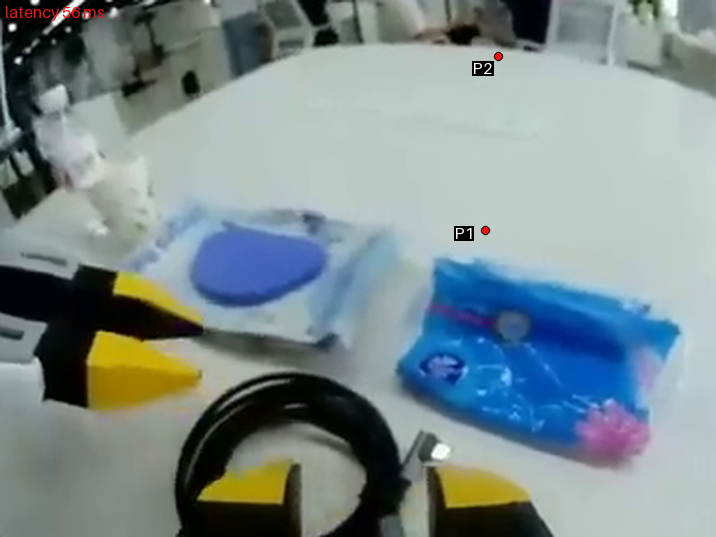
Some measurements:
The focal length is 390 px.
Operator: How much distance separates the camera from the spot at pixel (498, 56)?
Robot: 0.767 m
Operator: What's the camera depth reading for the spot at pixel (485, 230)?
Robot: 0.286 m
